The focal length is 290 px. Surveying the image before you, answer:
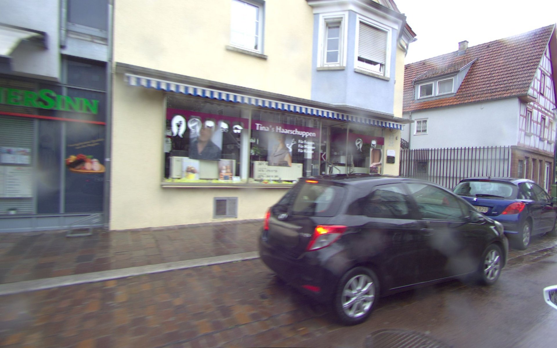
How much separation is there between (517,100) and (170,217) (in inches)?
781

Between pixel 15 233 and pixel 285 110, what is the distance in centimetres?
661

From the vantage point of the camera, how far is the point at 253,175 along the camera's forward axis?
8001 millimetres

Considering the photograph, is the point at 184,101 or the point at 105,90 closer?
the point at 105,90

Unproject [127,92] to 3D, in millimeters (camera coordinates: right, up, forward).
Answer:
(-3393, 1779, 6317)

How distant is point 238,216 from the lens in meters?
7.74

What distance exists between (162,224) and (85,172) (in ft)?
6.39

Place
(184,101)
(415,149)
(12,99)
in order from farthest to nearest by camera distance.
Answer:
(415,149), (184,101), (12,99)

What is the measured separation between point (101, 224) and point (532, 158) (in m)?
24.1

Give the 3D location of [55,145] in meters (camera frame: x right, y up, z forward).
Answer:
(-4.70, 0.62, 5.97)

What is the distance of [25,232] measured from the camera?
223 inches

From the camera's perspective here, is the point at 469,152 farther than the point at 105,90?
Yes

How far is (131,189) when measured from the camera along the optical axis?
641 cm

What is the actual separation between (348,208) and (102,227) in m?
5.74

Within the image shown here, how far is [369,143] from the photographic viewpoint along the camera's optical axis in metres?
11.7

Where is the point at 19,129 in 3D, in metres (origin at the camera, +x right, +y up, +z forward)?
(-5.34, 0.92, 5.83)

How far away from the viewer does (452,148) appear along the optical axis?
18678 millimetres

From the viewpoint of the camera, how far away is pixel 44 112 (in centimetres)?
590

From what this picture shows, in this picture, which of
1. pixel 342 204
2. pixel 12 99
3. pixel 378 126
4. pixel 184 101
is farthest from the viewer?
pixel 378 126

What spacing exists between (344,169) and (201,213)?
541 centimetres

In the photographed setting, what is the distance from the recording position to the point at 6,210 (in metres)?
5.70

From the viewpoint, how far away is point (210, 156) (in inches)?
286

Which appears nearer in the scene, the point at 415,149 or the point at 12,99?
the point at 12,99
